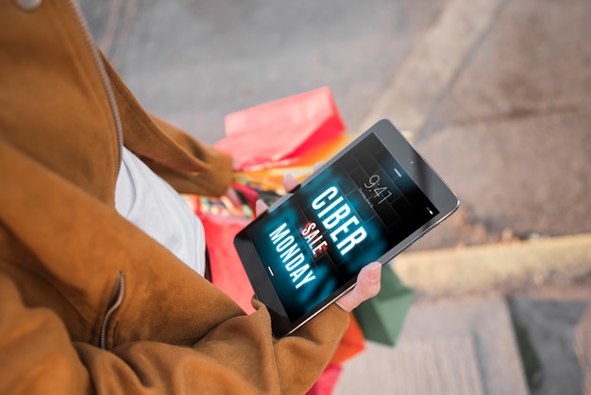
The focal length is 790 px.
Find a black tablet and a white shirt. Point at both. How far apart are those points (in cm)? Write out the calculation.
Black tablet: pixel (342, 224), depth ~ 83.6 cm
White shirt: pixel (159, 211), depth ~ 79.1 cm
Difference in the image plane ~ 18.7 cm
Depth difference = 83.6 - 79.1 = 4.5 cm
Total distance = sqrt(difference in the image plane**2 + depth difference**2) = sqrt(18.7**2 + 4.5**2) = 19.2 cm
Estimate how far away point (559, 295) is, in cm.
123.2
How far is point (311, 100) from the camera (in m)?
1.06
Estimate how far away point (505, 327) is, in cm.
121.8
